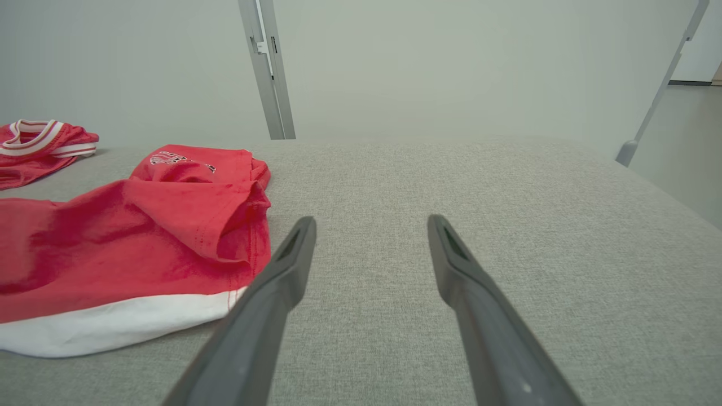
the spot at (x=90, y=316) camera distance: 18 cm
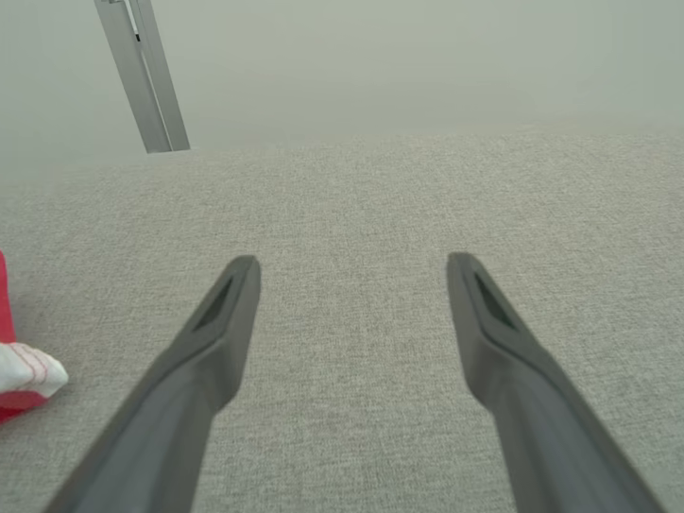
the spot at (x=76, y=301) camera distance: 26 cm
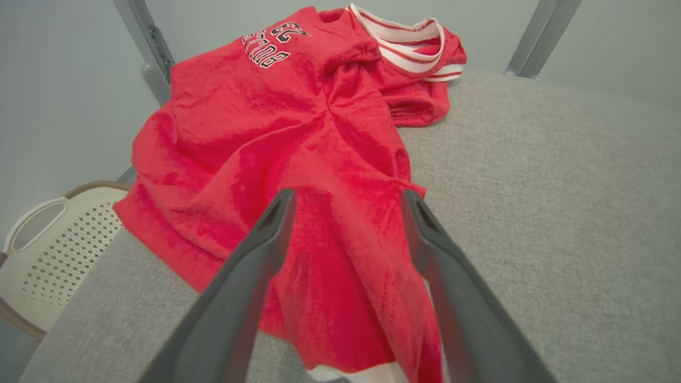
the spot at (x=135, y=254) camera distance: 18 cm
